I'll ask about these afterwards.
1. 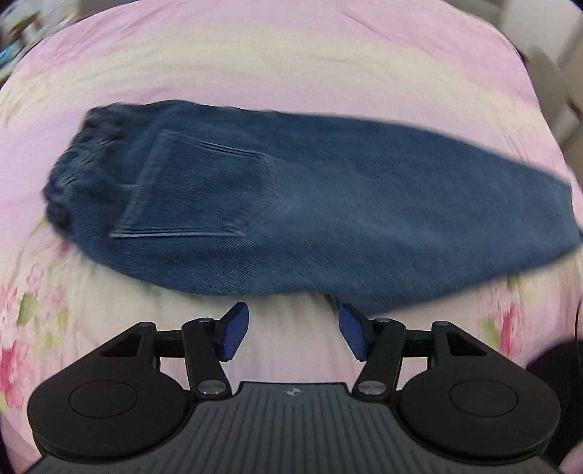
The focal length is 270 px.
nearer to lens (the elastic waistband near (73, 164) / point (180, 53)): The elastic waistband near (73, 164)
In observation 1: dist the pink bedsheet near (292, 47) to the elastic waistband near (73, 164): 420 mm
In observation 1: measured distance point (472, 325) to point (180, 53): 588 mm
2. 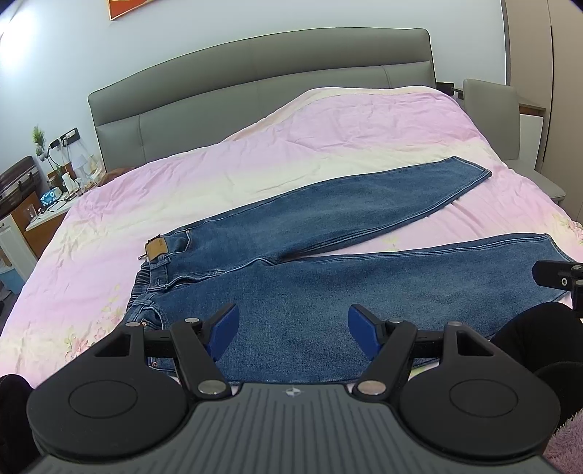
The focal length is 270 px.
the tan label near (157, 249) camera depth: 592 mm
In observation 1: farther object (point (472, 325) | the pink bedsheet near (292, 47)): The pink bedsheet near (292, 47)
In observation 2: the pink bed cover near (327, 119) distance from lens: 966 mm
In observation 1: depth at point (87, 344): 183 mm
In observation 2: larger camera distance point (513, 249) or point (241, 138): Point (241, 138)
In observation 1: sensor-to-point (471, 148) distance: 369 mm
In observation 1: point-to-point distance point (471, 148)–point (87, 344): 581 mm
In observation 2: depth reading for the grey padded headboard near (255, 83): 1155 mm
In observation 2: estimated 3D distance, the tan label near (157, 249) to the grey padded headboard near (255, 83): 982 mm
